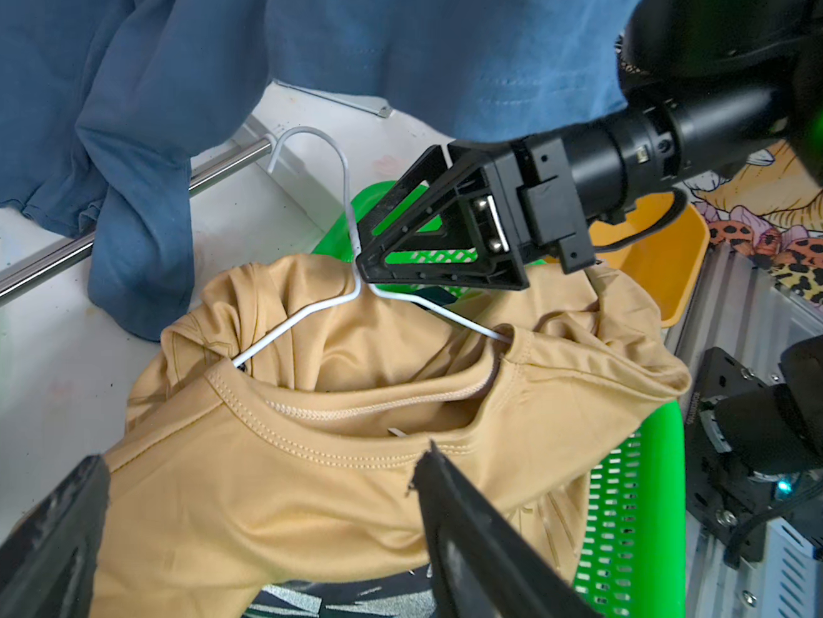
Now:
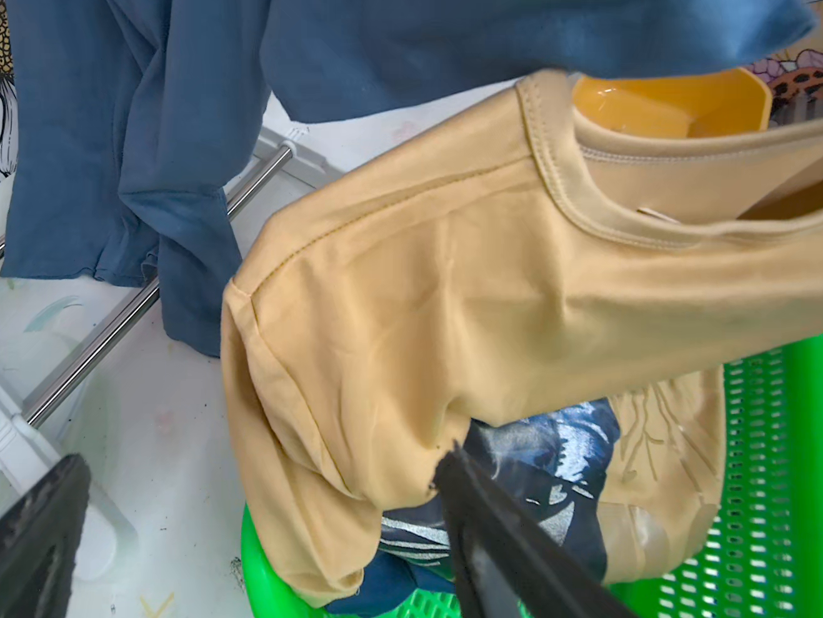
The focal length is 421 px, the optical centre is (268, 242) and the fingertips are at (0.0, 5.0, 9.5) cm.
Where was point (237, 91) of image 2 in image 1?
[243, 55]
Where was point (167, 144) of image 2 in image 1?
[150, 85]
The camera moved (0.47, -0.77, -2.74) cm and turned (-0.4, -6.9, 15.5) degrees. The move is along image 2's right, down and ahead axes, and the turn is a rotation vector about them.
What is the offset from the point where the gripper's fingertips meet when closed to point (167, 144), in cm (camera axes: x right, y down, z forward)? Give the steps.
In image 1: (150, 85)
Lens distortion: small, but non-square pixels can throw off triangulation
Depth by eye ≈ 31.2 cm
Right of the camera ≈ -7.5 cm
Down from the camera ≈ -6.7 cm
Offset = (right, down, depth) − fingertips = (-7.5, -6.7, 31.2) − (0.0, 5.0, 9.5) = (-7.5, -11.7, 21.7) cm
Between the fingers? no
